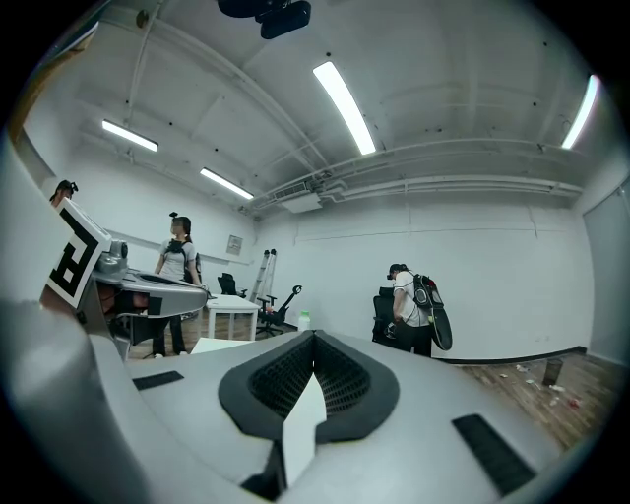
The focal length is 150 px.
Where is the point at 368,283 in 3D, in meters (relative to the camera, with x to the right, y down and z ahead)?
(0.962, 0.485, 2.617)

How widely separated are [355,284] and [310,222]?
1.93 meters

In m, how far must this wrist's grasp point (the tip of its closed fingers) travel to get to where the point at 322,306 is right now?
3.07

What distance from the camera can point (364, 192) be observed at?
2577mm

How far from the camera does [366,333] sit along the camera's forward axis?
2424 millimetres

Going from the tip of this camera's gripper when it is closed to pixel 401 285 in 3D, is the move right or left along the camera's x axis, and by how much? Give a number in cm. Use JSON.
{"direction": "right", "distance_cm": 94.8}

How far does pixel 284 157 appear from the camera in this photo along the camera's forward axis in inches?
89.92

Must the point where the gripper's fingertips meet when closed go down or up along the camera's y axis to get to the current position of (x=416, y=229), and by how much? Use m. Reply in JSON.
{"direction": "up", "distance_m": 0.533}

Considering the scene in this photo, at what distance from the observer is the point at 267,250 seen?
414.0cm

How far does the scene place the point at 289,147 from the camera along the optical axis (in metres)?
2.26

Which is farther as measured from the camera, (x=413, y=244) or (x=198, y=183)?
(x=198, y=183)

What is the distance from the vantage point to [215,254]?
12.095 ft

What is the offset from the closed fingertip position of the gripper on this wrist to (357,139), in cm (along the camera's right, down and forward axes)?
(52.2, -150.7, 141.6)

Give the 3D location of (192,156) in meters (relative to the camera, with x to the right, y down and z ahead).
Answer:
(-2.740, -2.231, 2.337)

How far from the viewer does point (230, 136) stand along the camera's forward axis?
2.09m

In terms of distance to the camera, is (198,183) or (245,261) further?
(245,261)

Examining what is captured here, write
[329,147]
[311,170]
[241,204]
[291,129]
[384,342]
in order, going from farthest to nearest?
[241,204] → [311,170] → [329,147] → [291,129] → [384,342]

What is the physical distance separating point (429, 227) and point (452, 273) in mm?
863

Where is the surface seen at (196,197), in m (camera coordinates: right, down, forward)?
(-3.209, -1.590, 3.189)

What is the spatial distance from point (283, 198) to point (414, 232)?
2774 mm

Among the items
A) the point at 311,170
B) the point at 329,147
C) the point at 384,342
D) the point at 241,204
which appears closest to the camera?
the point at 384,342

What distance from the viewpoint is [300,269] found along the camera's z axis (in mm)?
3530

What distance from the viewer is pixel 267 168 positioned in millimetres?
2988

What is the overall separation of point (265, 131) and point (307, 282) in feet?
10.29

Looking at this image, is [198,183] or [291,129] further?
[198,183]

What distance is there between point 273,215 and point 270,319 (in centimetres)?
330.4

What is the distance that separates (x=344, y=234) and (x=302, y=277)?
1.36m
